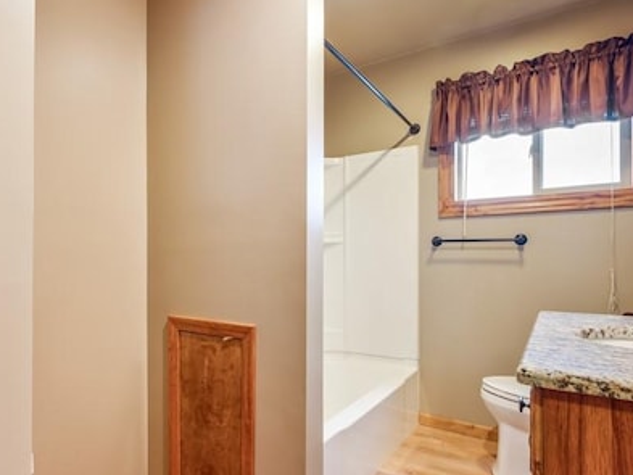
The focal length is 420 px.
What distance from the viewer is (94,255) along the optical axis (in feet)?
5.39

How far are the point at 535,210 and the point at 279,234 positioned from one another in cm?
187

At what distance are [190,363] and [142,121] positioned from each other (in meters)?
1.13

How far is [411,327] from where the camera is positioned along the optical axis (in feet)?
9.81

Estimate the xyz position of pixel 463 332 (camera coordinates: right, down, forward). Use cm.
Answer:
(95, 65, 288)

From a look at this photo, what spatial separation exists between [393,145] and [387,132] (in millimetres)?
112

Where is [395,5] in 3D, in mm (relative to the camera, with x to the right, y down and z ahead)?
(425, -1311, 2629)

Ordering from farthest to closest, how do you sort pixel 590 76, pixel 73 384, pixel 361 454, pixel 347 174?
pixel 347 174
pixel 590 76
pixel 361 454
pixel 73 384

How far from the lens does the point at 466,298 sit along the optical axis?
9.47 ft

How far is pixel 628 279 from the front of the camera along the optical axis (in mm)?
2529

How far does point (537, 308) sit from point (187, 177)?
2.21 m

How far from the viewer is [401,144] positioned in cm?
315

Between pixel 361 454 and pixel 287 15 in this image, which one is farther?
pixel 361 454

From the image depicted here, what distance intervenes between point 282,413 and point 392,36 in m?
2.49

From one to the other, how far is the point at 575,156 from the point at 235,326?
2.30m

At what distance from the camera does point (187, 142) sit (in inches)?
71.9

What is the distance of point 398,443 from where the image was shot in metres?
2.59

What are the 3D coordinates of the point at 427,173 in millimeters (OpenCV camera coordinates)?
(736, -423, 3060)

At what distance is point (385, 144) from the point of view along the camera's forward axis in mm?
3197

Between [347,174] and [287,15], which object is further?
[347,174]

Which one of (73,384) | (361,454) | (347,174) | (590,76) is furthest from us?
(347,174)

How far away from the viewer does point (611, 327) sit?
152 centimetres

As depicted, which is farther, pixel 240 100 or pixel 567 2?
pixel 567 2
